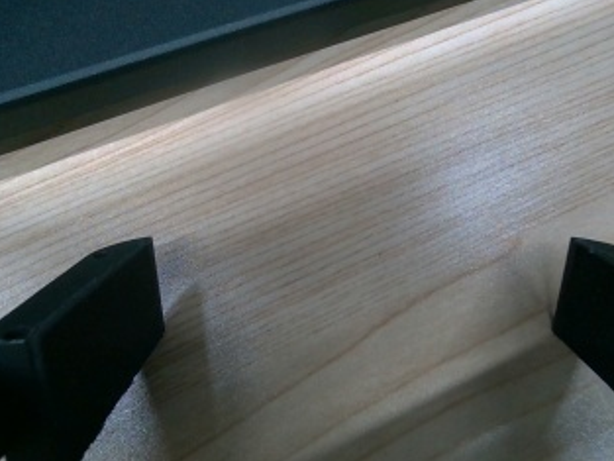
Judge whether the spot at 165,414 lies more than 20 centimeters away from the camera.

No.

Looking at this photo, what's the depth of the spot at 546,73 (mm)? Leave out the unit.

163

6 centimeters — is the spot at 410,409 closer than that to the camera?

No.

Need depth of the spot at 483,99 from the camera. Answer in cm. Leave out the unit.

15.8

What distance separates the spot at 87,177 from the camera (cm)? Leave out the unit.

14.7

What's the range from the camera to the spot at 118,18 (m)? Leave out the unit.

0.154

